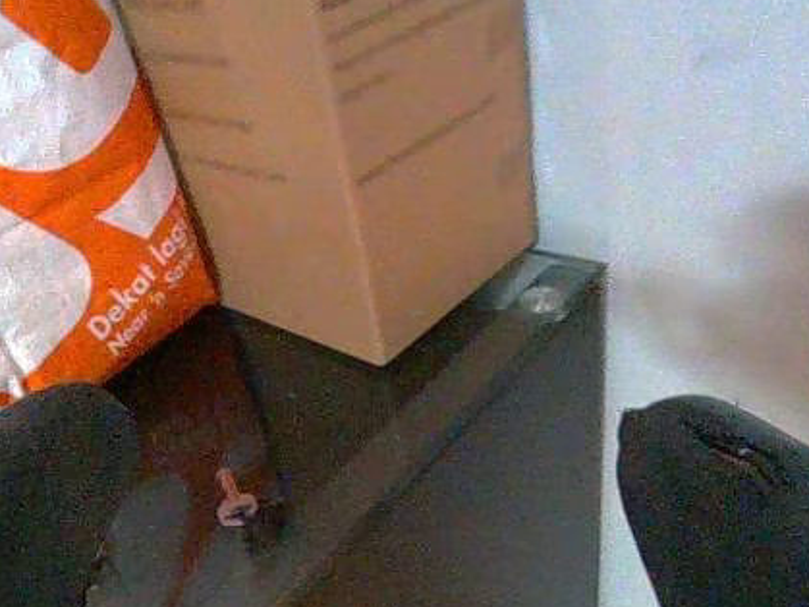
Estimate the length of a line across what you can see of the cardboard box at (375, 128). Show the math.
Physical size ≈ 21.9 cm
Endpoints: (171, 138), (528, 121)
Size in pixels = sqrt((528 - 171)^2 + (138 - 121)^2) = 357 px
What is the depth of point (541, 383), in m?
0.486
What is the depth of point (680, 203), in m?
0.462
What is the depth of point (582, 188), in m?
0.498
